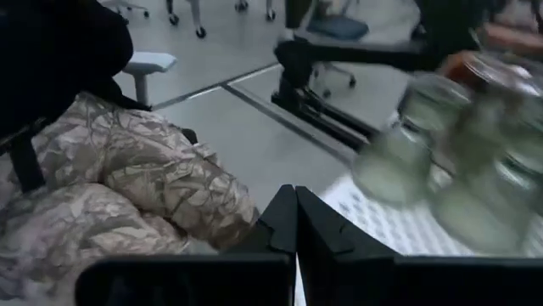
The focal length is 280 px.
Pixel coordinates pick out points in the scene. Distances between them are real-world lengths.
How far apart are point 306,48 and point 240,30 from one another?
338.4cm

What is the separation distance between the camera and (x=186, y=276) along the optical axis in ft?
0.111

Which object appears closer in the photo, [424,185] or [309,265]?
[309,265]

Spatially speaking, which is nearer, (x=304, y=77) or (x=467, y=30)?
(x=467, y=30)

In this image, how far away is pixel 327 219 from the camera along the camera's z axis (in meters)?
0.076

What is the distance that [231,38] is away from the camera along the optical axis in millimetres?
3302

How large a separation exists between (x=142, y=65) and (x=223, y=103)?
4.511ft

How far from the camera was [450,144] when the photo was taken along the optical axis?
0.209m

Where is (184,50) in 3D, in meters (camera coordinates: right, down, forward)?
(-0.920, -1.088, 2.944)

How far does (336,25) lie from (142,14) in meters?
2.986

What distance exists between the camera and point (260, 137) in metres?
1.909

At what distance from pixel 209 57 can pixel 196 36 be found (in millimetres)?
648

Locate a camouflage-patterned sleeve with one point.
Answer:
(145, 184)

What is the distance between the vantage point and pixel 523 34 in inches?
47.07

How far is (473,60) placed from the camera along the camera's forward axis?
228mm

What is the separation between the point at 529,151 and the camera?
0.609 ft

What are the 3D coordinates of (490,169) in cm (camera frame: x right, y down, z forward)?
(16.7, 1.3, 20.7)

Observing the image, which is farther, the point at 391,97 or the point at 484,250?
the point at 391,97
